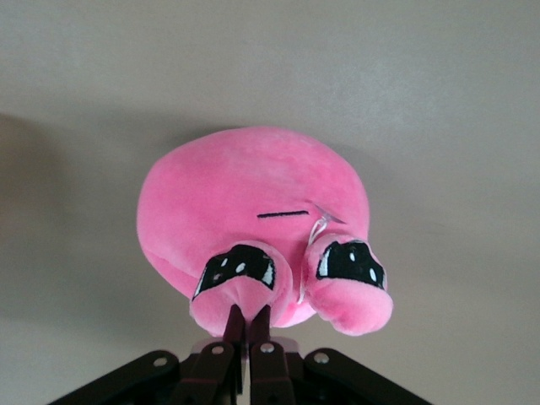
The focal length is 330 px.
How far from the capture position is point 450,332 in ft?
1.294

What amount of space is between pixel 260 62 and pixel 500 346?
1.429 ft

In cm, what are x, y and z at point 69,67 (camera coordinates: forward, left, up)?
(32.8, 20.5, 13.8)

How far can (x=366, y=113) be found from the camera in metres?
0.329

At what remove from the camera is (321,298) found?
17.1cm

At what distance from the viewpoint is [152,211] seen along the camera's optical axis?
25.8 cm

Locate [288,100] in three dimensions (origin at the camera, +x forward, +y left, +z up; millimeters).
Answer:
(329, -16, 104)

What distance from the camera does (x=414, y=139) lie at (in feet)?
1.098

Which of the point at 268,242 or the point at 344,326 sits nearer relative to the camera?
the point at 344,326

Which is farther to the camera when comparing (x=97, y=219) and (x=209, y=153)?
(x=97, y=219)

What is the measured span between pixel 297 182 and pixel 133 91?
207mm

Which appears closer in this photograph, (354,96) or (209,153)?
(209,153)

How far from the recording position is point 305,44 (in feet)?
1.032

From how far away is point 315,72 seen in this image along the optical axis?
321 mm

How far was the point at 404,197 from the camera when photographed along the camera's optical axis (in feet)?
1.153

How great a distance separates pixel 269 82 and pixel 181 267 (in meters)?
0.200

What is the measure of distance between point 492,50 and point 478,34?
20 millimetres

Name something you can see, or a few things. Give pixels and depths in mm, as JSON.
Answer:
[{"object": "toy", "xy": [254, 219], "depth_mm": 229}]
